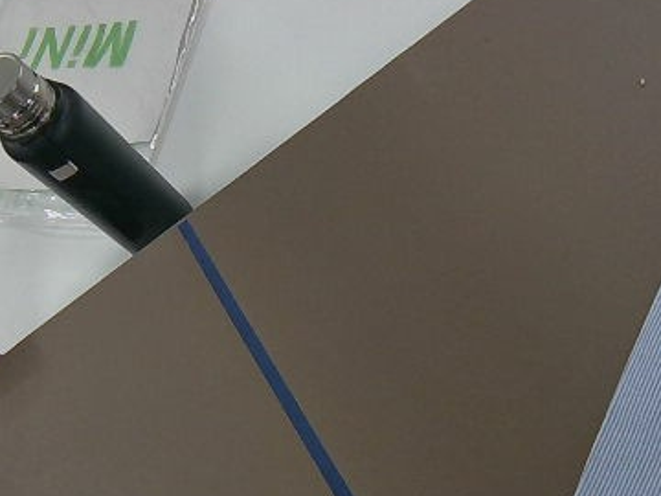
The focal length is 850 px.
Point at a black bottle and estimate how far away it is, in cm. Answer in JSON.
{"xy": [50, 131], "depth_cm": 61.5}
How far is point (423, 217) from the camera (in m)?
0.593
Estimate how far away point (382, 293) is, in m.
0.581
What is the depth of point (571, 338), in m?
0.525
